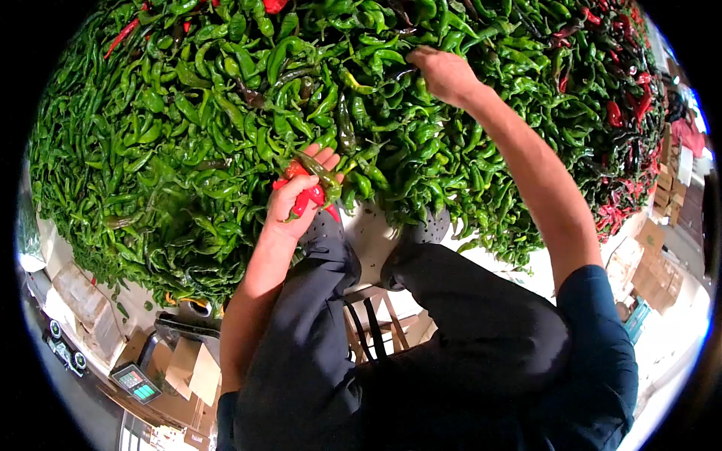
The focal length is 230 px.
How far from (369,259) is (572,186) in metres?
0.501

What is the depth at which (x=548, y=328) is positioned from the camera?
0.157 metres

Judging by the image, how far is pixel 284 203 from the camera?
1.056 ft

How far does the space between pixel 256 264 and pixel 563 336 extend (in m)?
0.405

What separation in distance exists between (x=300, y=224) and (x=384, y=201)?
20.3 cm

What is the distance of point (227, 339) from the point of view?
0.254m

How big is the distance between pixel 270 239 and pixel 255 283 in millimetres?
72

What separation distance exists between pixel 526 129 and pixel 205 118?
521 mm

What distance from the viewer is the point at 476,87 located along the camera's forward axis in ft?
0.822

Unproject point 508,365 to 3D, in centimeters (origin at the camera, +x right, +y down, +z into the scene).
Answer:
(14.3, 14.0, 17.1)

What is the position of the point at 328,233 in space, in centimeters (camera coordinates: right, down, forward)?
(-8.5, 1.1, 48.8)

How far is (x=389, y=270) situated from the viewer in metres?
0.571

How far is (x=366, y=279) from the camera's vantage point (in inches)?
25.16

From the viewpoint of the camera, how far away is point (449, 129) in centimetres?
46.1

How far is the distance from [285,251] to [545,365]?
0.376 meters

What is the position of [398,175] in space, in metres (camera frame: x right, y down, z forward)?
(0.061, -0.106, 0.453)

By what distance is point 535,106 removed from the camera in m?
0.356

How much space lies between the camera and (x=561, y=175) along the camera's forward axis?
21.0 cm

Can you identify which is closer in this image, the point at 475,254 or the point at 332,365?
the point at 332,365
